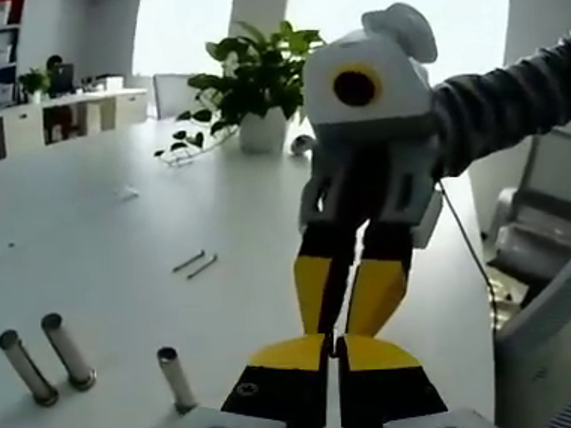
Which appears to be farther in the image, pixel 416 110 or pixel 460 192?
pixel 460 192

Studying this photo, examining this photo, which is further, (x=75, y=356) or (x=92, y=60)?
(x=92, y=60)

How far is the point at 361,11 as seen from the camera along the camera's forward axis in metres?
2.117

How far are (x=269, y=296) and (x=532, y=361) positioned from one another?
277 mm

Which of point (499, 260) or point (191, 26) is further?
point (191, 26)

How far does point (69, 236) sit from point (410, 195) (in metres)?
0.448

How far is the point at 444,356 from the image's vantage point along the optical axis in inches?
9.96

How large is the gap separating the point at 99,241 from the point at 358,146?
0.371 m

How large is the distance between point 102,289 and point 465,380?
1.225 feet

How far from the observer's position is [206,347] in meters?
0.259

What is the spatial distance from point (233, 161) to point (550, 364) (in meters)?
0.739

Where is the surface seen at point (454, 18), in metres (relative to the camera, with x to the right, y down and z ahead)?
(1.215, -1.450, 1.788)

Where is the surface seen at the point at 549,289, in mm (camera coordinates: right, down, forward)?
(253, 80, 226)

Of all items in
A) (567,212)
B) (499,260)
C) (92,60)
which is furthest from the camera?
(92,60)

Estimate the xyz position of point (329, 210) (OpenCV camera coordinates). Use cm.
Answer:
(2.5, -0.2, 17.7)

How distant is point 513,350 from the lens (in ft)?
0.768

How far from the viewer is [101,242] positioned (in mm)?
387

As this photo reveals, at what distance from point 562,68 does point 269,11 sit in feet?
8.963

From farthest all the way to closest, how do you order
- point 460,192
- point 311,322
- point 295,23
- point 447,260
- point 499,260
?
point 295,23
point 499,260
point 460,192
point 447,260
point 311,322

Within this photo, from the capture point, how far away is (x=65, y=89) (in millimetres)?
2760

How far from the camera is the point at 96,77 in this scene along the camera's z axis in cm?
325.4

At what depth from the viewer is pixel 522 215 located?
3.954ft

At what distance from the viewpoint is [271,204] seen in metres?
0.551
